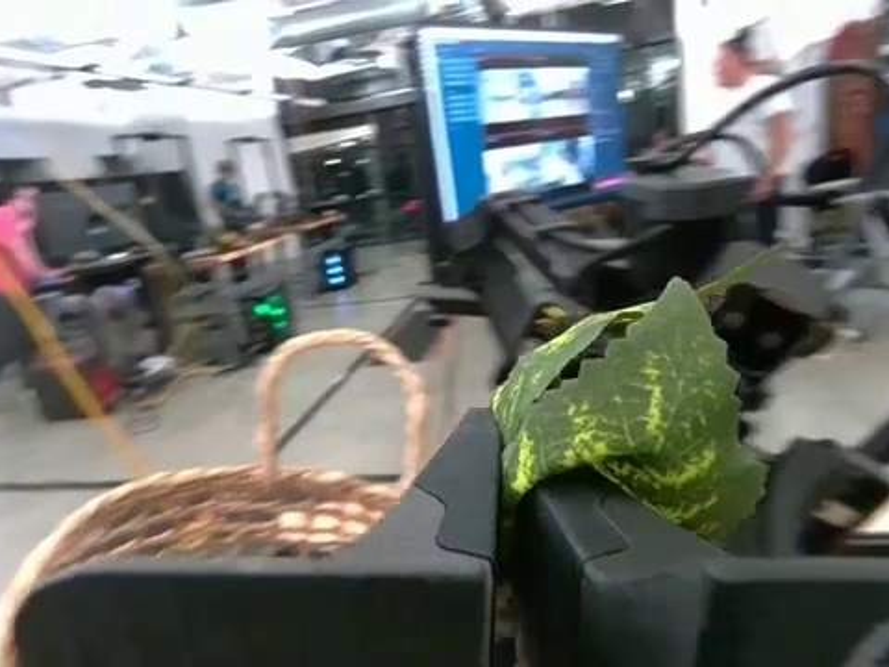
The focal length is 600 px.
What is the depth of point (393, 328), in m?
4.555
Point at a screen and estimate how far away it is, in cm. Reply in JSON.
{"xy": [523, 112], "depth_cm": 132.7}
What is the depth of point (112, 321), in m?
4.227
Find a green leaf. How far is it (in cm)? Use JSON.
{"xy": [634, 408], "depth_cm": 8.4}
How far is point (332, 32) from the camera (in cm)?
533.5
